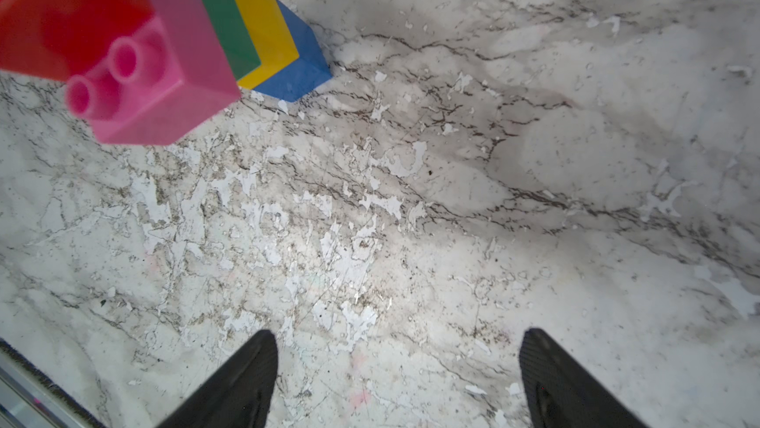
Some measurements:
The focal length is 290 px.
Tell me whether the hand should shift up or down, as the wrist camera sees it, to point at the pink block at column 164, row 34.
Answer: Up
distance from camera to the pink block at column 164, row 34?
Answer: 2.6 inches
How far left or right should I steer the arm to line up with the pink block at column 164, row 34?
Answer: 2.1 inches left
